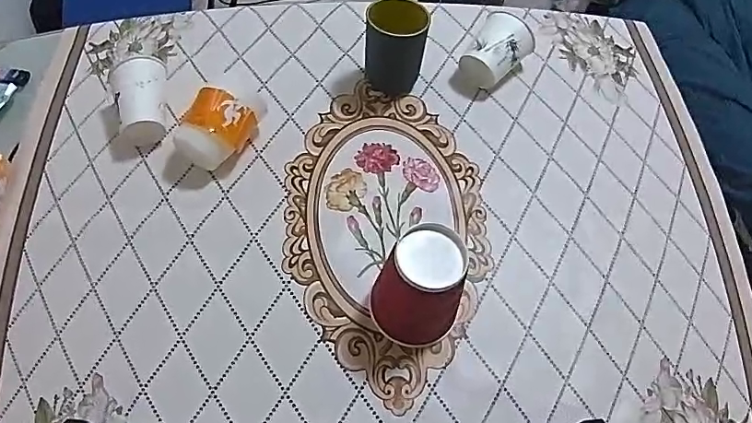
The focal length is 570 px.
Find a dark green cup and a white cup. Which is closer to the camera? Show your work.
Dark green cup: at (396, 34), depth ≈ 55.6 cm
White cup: at (503, 39), depth ≈ 61.4 cm
Depths: 55.6 < 61.4
Closer to the camera: dark green cup
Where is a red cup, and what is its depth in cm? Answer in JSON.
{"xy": [421, 279], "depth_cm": 43.0}
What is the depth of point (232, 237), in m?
0.565
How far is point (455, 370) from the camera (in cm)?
50.4
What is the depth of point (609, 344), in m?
0.514
